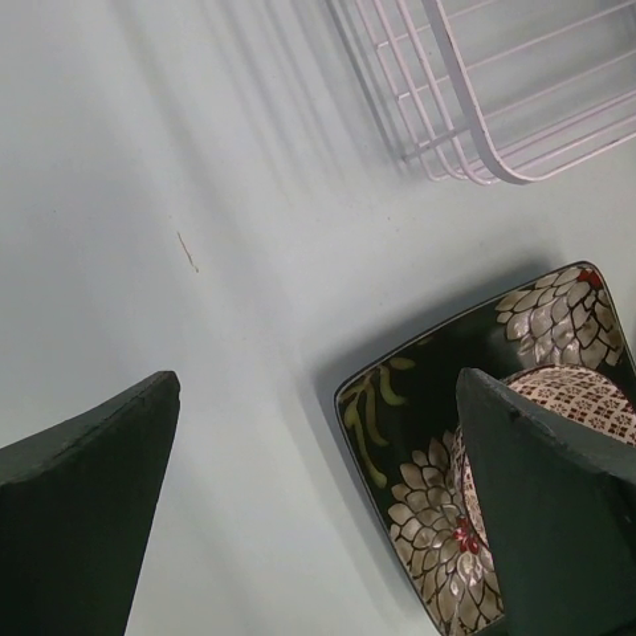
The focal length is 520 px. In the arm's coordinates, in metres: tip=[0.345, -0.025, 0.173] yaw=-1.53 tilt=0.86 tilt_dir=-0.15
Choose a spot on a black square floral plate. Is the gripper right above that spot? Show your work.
Black square floral plate: pixel (395, 407)
Spot straight below the gripper: (264, 340)
Error right in the image ≈ 0.079 m
Error up in the image ≈ -0.042 m
Image right, in the arm's axes = (cos(yaw), sin(yaw)) = (cos(-1.53), sin(-1.53)) = (0.041, -0.999)
Image up, in the arm's axes = (-sin(yaw), cos(yaw)) = (0.999, 0.041)
Move = error right · image right + error up · image up = 0.079 · (0.041, -0.999) + (-0.042) · (0.999, 0.041) = (-0.039, -0.081) m
Goal = tip + move = (0.345, -0.025) + (-0.039, -0.081) = (0.306, -0.106) m
Distance to move = √((-0.039)² + (-0.081)²) = 0.090 m
Lined up (within 0.02 m)? 0.090 ≥ 0.02, so no
